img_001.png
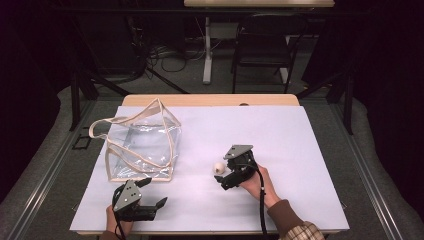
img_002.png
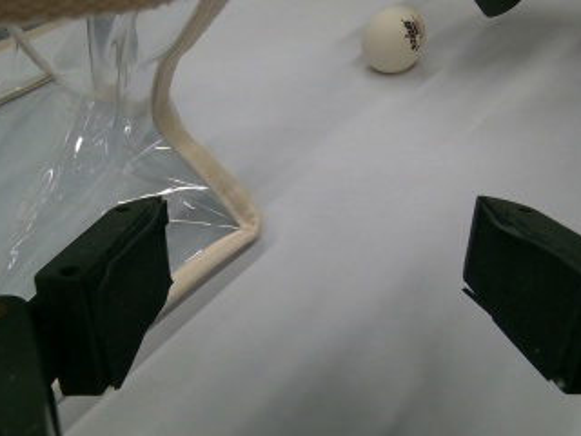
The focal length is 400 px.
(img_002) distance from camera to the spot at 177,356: 14.0 cm
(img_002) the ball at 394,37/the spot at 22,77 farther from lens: The spot at 22,77
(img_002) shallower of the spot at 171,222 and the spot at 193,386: The spot at 193,386
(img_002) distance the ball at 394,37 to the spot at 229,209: 15.5 cm
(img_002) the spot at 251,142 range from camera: 22.3 cm
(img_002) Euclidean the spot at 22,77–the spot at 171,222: 22.7 cm
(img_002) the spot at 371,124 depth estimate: 22.6 cm
